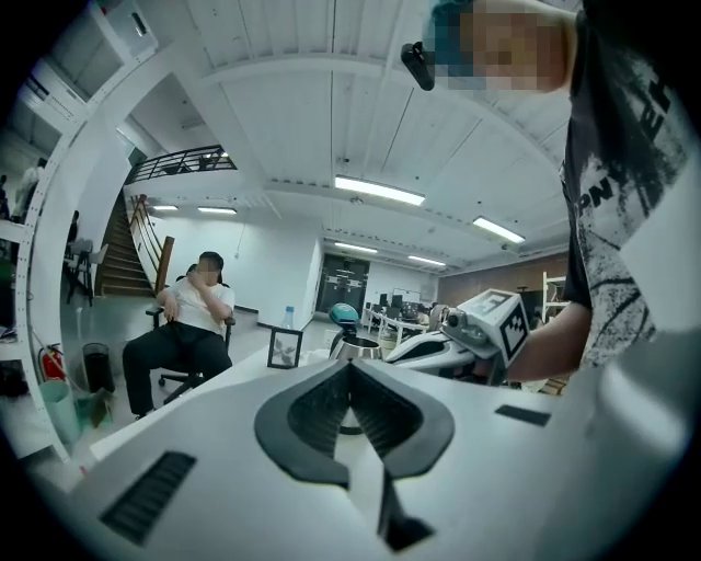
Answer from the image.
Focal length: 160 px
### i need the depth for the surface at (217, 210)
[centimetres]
313.3

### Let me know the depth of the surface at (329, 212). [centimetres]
357.7

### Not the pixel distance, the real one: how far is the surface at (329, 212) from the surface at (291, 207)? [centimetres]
89.2

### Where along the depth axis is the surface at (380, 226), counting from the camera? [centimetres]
385.7

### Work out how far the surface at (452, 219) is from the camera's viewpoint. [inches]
112.3

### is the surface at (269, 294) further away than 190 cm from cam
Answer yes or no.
Yes

